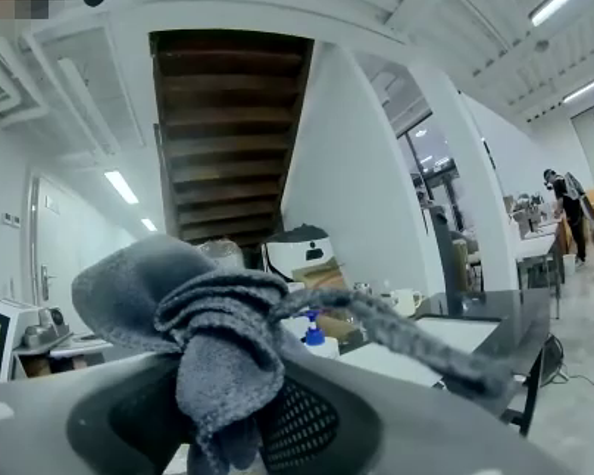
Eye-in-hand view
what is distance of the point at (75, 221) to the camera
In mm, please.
It's about 1814 mm away.
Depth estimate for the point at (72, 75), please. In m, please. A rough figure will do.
Maybe 0.78 m.
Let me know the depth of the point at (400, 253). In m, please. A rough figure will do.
It's 1.44 m away.
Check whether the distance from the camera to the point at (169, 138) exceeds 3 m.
No
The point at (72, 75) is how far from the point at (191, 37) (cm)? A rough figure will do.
Looks like 89 cm.
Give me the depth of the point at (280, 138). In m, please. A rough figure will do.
Approximately 2.11 m.
